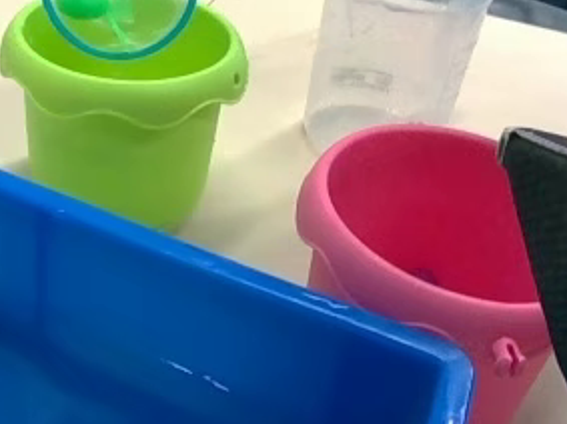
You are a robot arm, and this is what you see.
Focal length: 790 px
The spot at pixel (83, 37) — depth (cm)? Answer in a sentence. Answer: Measured from the camera, the spot at pixel (83, 37) is 37 centimeters away.
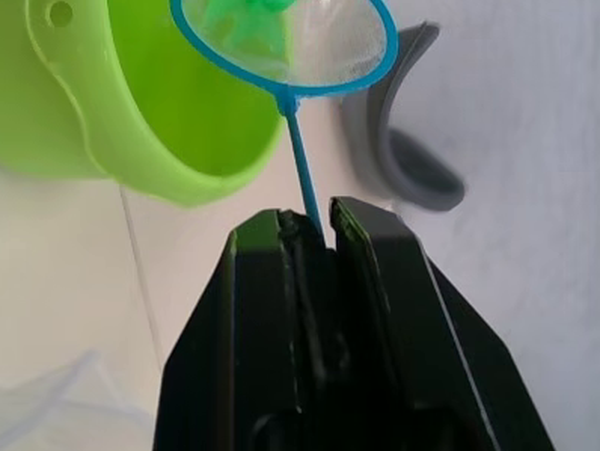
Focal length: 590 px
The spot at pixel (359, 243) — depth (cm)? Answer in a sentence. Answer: Measured from the camera, the spot at pixel (359, 243) is 7 centimeters away.
